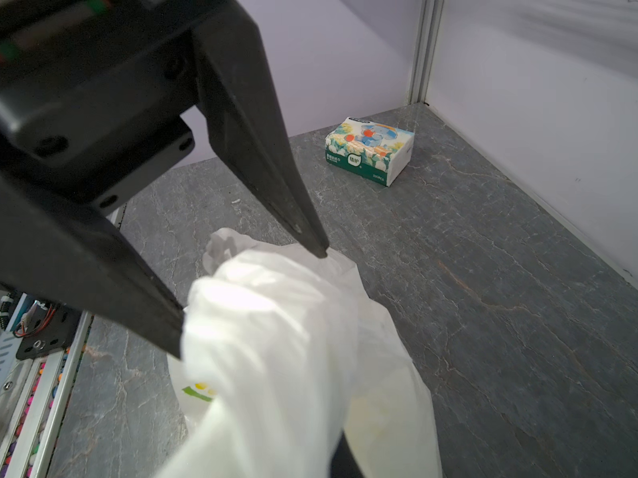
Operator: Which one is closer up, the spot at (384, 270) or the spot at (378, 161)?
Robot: the spot at (384, 270)
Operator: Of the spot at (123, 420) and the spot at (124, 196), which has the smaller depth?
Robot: the spot at (124, 196)
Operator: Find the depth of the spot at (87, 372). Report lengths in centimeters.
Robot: 34.2 centimetres
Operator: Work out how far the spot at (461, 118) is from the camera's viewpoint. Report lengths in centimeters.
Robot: 58.2 centimetres
